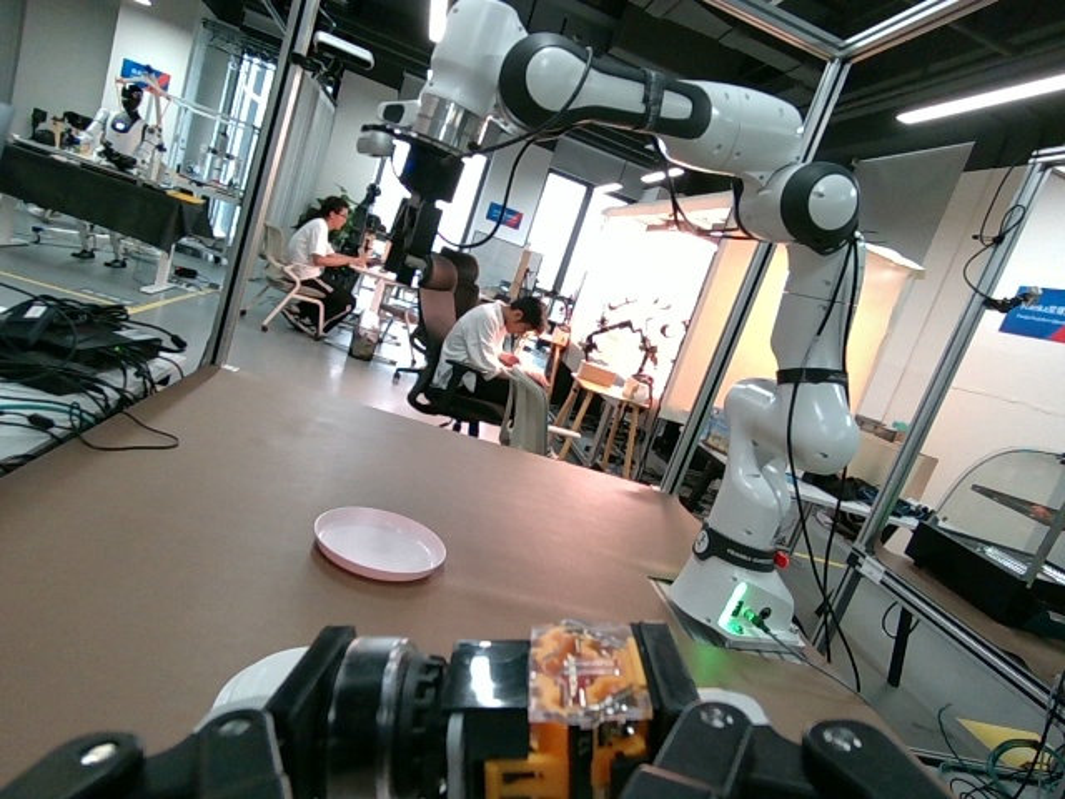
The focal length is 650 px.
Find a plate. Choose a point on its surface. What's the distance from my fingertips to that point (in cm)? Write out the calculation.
Where the fingertips would meet: pixel (497, 651), depth ≈ 16.4 cm
Plate: pixel (383, 545), depth ≈ 90.8 cm
Forward = object depth − fingertip depth = 90.8 − 16.4 = 74.4 cm
Right of the fingertips ≈ -20.7 cm
Down from the fingertips ≈ 13.2 cm
Distance = √(forward² + right² + down²) = √(74.4² + (-20.7)² + 13.2²) = 78.3 cm
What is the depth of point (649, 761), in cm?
11.8
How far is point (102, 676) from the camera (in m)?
0.541
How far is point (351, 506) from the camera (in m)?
1.013
